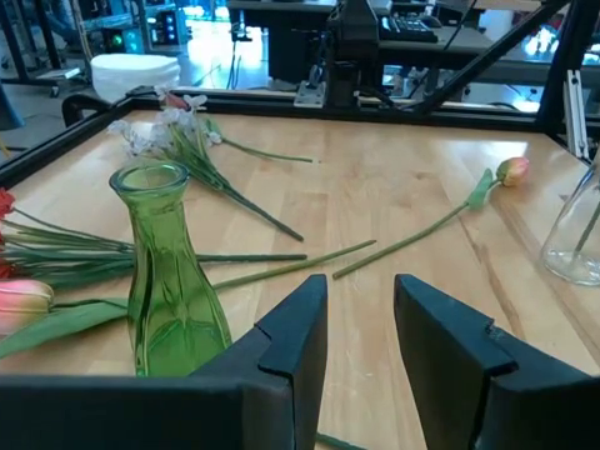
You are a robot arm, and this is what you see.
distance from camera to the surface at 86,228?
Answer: Approx. 39.4 centimeters.
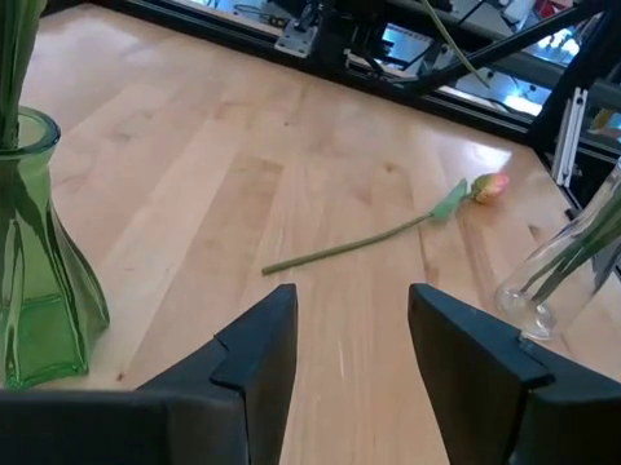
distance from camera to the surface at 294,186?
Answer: Approx. 40.2 centimeters.
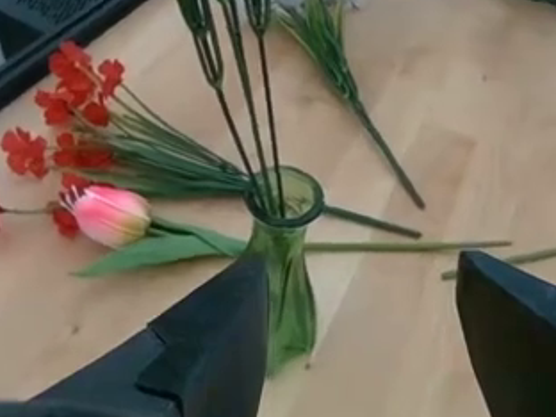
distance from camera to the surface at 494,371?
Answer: Approx. 8.8 centimeters.
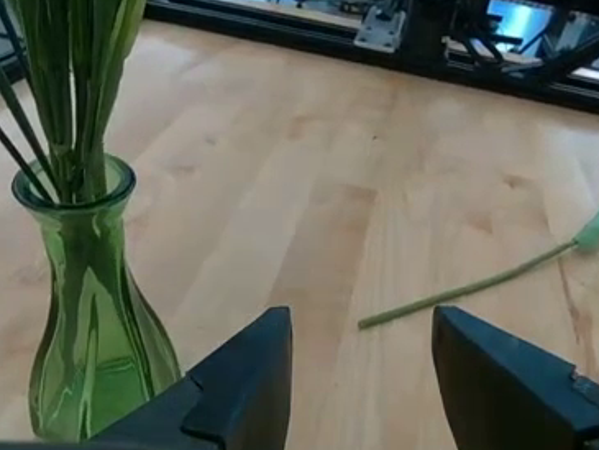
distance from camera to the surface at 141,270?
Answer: Approx. 32.2 centimeters.
